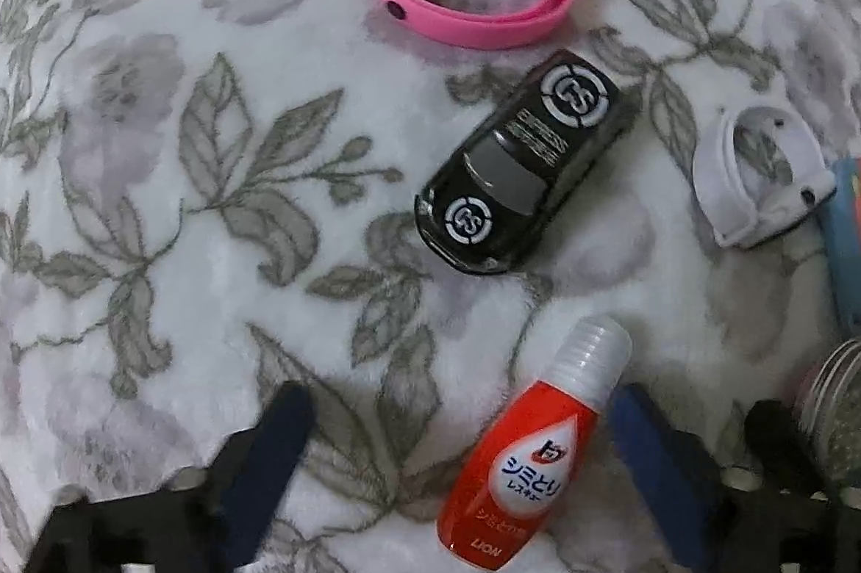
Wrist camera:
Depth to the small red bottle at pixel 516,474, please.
10.4 cm
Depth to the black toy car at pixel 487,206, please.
11.4 cm
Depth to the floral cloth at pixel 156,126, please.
12.4 cm
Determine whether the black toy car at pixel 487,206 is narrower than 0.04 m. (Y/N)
Y
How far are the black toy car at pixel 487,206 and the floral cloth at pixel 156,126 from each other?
11.5 cm
